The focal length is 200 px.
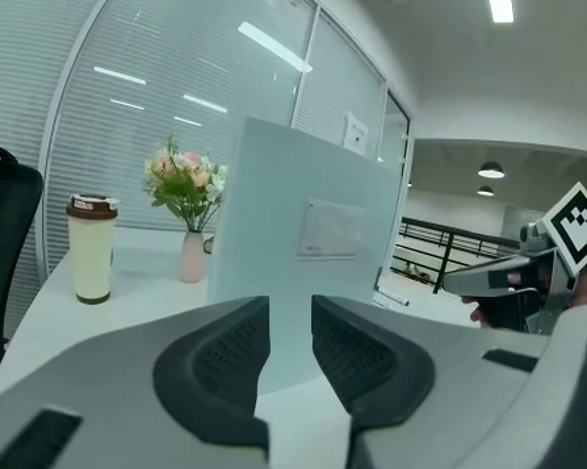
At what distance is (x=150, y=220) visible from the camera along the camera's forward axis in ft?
2.457

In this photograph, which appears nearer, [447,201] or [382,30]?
[382,30]

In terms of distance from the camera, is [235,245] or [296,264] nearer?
[235,245]

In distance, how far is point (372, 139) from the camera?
1702 mm

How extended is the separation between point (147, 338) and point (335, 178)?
0.199 metres

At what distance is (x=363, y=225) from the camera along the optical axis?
245 millimetres

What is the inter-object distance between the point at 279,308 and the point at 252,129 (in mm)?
180

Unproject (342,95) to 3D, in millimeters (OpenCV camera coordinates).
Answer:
(387, -1065, 1284)

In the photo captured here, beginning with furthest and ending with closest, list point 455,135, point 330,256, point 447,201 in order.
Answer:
point 447,201 > point 455,135 > point 330,256

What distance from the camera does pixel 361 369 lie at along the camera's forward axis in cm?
8.1

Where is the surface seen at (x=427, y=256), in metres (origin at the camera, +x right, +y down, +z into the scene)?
(2.166, 0.423, 2.932)

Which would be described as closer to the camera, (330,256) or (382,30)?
(330,256)

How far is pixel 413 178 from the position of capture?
423.2cm

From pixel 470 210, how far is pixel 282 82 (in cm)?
482.1

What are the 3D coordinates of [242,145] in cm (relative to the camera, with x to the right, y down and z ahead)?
(-4.3, -7.4, 15.1)

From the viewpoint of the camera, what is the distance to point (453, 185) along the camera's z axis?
3.654m

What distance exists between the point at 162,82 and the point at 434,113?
10.646 ft

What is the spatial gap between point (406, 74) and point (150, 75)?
2956 millimetres

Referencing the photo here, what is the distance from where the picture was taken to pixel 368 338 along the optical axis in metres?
0.076

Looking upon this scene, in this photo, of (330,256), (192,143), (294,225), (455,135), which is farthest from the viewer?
(455,135)

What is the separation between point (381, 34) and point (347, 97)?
1.229 metres

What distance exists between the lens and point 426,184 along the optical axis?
4.051m

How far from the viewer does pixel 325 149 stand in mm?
187
